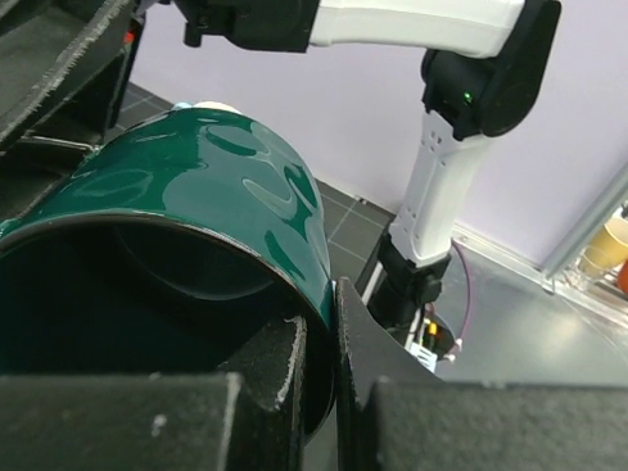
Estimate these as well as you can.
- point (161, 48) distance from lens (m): 0.973
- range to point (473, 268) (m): 0.875
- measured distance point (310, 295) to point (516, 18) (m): 0.348
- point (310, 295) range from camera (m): 0.114
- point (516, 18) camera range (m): 0.370
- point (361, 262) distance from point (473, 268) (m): 0.220
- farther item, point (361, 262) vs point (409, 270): point (361, 262)
